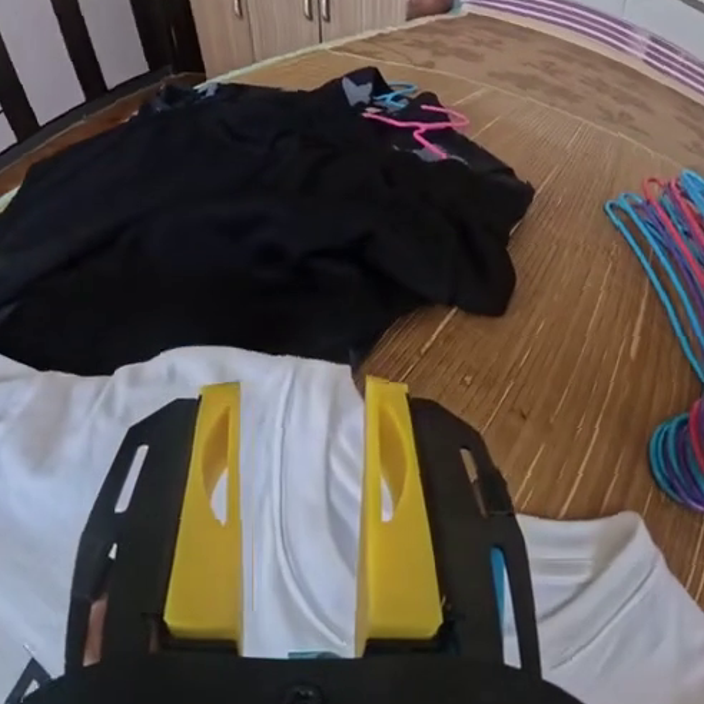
point (145, 65) depth (from camera) (cm): 200.6
depth at point (37, 611) (cm): 13.6
distance camera to point (484, 600) (cm): 6.1
